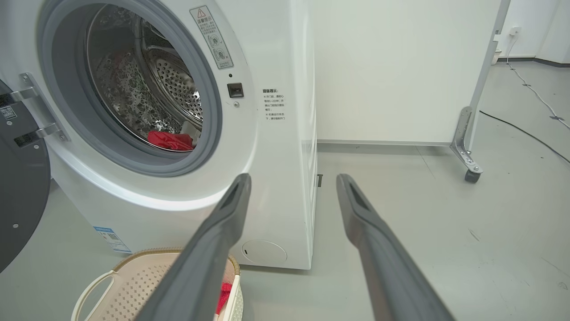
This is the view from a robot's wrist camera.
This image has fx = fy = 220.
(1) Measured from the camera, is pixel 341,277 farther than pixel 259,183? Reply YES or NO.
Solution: YES
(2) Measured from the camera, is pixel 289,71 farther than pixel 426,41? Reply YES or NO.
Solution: NO
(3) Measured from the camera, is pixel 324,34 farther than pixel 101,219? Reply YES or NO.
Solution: YES
